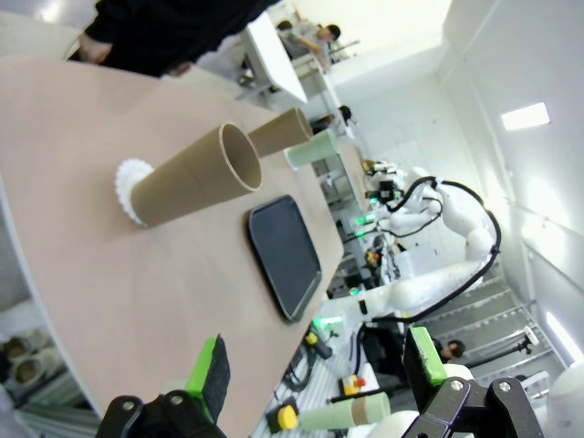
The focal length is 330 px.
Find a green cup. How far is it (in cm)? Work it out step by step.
Pixel: (321, 146)
Edge pixels: (287, 158), (336, 140)
Size in the image = √((336 - 287)² + (158 - 140)²) = 52 px
True size ≈ 17.1 cm
Distance = focal length · true size / size in the image = 330 · 17.1 / 52 = 108.5 cm
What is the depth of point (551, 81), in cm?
209.8
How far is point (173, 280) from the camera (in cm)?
42.8
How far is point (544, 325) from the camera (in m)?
3.189
